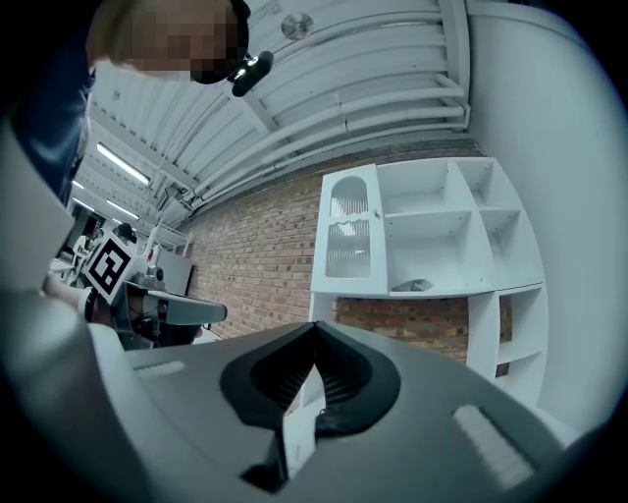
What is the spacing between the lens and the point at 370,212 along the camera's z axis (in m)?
0.597

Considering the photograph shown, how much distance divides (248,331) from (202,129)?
230.8 cm

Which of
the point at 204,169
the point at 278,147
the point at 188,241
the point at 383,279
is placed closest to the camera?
the point at 383,279

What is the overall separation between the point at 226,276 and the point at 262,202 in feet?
2.852

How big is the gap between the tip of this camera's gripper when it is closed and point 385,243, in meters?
0.503

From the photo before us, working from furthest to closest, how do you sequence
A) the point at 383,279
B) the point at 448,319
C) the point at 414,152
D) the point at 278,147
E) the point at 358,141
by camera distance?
the point at 278,147
the point at 358,141
the point at 414,152
the point at 448,319
the point at 383,279

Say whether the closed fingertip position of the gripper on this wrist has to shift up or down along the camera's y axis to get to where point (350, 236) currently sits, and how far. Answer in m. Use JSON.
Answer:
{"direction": "up", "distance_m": 0.106}

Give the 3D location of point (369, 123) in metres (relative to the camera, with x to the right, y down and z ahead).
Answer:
(0.400, -0.962, 0.903)

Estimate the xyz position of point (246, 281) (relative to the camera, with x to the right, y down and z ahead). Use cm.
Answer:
(-61.4, 28.5, 121.0)

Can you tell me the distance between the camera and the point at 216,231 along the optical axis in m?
1.815

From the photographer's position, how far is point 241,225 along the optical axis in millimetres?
1551

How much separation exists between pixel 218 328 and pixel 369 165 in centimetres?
177.5

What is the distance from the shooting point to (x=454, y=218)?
1.618 ft

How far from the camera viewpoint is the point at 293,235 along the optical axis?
3.808 feet

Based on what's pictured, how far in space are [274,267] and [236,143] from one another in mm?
1665

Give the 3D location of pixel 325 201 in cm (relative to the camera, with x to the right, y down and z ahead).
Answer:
(4.1, -23.6, 72.6)

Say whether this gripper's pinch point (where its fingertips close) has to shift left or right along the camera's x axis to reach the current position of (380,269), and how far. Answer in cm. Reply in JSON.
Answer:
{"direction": "right", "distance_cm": 23.2}

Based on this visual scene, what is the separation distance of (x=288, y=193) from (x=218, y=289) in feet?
4.034

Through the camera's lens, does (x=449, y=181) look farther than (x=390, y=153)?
No

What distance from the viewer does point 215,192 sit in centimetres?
181.9

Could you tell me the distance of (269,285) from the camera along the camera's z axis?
108.7cm

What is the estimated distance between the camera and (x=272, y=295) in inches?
41.20

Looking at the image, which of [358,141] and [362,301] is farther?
[358,141]

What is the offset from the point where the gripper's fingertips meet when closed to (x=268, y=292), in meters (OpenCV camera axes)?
(-0.362, 0.276, 0.964)

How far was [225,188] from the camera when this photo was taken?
176.5 cm

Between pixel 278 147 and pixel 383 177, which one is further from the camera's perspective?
pixel 278 147

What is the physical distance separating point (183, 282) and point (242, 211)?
4.262 feet
